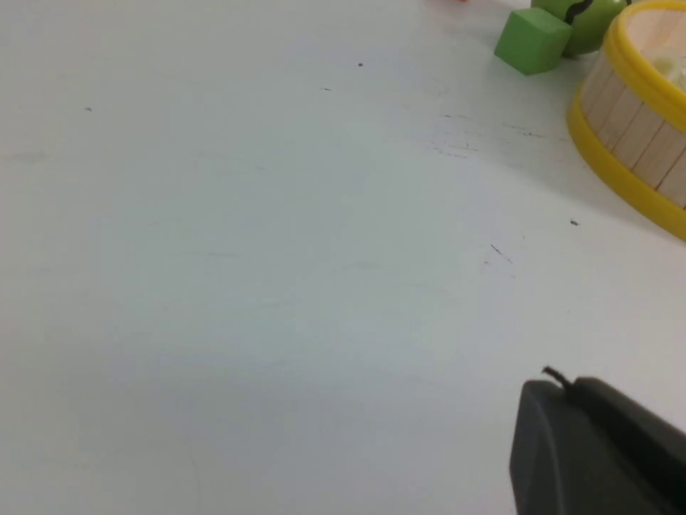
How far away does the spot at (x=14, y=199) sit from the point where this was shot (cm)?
Relative to the camera, the spot at (x=14, y=199) sits at a depth of 27.2 centimeters.
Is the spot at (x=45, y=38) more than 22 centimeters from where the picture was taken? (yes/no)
yes
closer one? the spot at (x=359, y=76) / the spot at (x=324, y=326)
In the depth comparison of the spot at (x=359, y=76) and the spot at (x=324, y=326), the closer one is the spot at (x=324, y=326).
